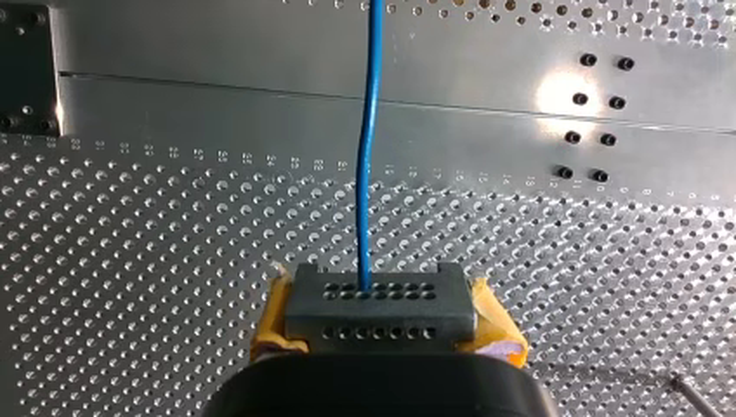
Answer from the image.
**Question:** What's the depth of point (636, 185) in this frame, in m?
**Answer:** 0.446 meters

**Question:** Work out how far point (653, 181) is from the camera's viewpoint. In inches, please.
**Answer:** 17.5 inches

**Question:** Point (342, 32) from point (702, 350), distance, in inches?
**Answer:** 17.2 inches

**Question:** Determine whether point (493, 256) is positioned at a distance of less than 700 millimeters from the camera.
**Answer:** yes

